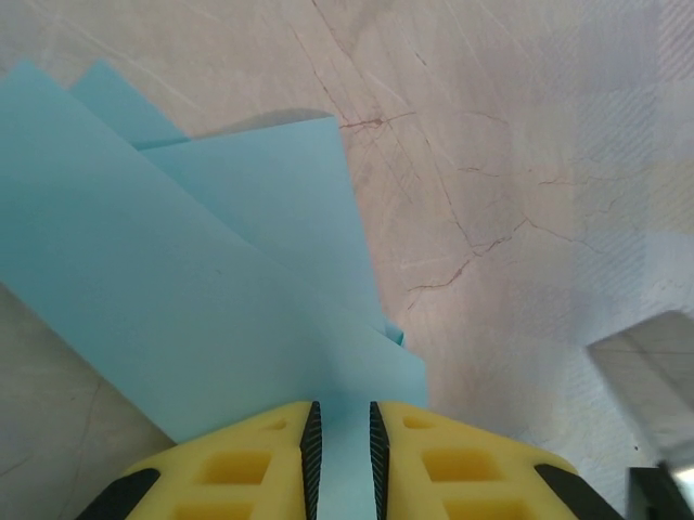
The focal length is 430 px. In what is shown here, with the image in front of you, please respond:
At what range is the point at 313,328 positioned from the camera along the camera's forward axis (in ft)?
0.302

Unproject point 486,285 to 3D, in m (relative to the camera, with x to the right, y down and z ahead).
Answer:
(0.049, 0.008, 0.142)

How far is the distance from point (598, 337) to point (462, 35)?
0.179 meters

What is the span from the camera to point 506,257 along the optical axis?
14.9 centimetres

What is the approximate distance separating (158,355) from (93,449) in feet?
0.056

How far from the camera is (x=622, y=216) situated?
0.760ft

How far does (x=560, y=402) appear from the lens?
197mm

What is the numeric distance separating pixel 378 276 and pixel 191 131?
0.056m

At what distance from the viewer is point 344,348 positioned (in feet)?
0.324

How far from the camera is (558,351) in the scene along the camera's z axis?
190 millimetres

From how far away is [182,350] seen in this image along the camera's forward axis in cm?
7.3

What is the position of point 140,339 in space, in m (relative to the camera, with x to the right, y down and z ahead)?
(-0.033, 0.013, 0.069)

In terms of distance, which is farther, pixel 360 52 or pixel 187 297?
pixel 360 52

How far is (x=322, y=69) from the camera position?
89 millimetres

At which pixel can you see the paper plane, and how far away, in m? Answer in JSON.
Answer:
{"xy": [194, 293], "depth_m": 0.074}

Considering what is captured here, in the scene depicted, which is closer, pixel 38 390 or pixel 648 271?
pixel 38 390

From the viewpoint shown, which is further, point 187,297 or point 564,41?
point 564,41

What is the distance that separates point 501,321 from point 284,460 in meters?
0.109
